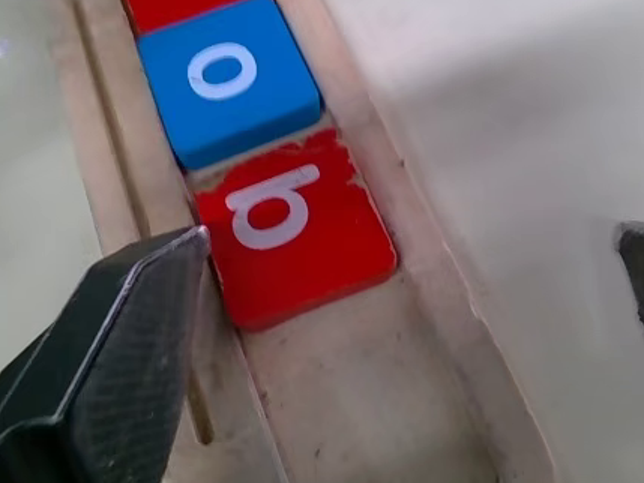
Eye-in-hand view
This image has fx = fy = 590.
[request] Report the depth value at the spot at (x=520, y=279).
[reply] Looks like 11.4 centimetres.
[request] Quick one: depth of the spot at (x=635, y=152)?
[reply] Estimated at 12.2 centimetres.
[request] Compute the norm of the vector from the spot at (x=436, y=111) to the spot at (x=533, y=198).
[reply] Estimated: 2.8 centimetres.
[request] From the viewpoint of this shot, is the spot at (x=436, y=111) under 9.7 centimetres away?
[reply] no
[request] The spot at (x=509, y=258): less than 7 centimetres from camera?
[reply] no
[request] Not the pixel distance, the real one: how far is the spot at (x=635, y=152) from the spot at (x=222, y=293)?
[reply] Close to 9.0 centimetres.
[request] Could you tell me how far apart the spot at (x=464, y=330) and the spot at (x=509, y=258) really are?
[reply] About 1.9 centimetres, straight-line.
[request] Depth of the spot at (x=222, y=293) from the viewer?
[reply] It's 10.9 centimetres away.
